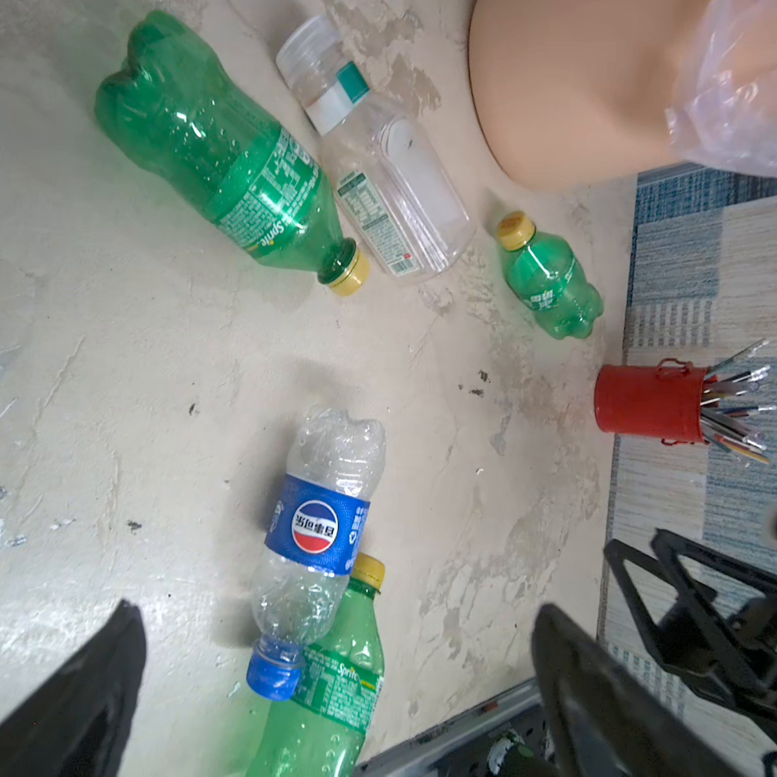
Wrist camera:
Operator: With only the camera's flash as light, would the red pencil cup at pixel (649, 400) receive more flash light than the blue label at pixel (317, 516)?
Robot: No
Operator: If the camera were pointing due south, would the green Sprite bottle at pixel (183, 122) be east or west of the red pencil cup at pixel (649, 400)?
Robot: East
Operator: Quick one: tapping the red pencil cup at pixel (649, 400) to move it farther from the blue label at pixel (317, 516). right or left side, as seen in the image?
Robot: Left
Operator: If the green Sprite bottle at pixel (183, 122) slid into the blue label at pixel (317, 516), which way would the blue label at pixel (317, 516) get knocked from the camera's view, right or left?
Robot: Right
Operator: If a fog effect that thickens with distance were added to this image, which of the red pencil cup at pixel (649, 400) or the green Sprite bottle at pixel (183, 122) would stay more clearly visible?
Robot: The green Sprite bottle
